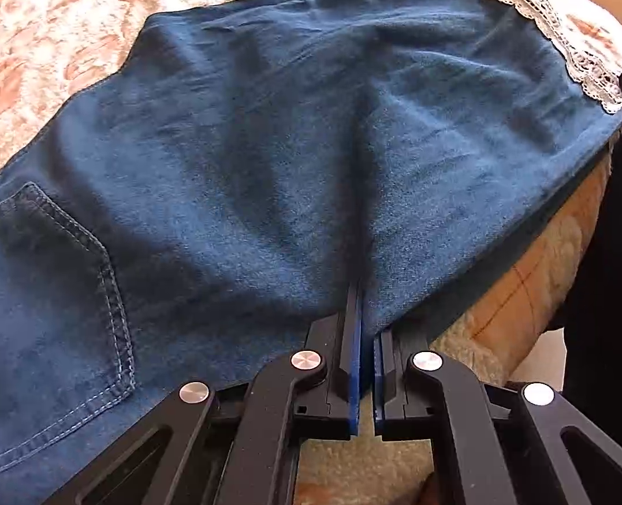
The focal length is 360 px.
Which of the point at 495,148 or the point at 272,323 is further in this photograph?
the point at 495,148

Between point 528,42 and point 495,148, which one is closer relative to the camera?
point 495,148

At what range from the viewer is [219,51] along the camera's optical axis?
168 mm

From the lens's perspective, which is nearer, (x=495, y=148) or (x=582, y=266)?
(x=495, y=148)

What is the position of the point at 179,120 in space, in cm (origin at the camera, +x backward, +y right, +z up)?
(-15.2, -6.4, 6.0)

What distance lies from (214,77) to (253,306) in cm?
11.7

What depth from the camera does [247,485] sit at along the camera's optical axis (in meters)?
0.050

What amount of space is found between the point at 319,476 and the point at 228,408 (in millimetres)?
80

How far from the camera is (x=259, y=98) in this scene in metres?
0.153

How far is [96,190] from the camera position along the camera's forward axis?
0.127 m

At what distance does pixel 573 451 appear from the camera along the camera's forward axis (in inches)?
1.93

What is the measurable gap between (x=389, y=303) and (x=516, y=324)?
0.316ft

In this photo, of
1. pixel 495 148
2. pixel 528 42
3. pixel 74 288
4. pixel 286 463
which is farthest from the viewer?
pixel 528 42

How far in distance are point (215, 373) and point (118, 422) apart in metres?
0.045

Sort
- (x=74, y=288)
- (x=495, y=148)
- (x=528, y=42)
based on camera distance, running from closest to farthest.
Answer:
(x=74, y=288) → (x=495, y=148) → (x=528, y=42)

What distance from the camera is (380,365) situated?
8.8cm

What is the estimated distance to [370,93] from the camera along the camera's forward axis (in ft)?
0.502

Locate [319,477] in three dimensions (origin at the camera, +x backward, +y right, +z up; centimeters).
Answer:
(-12.7, 0.0, -9.4)

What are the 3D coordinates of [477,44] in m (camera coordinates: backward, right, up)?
(-0.173, 0.100, 0.127)

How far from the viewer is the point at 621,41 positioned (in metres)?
0.232

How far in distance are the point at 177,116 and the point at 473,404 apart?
163mm

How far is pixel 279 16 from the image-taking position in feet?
0.580

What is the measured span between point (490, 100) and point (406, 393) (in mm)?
157
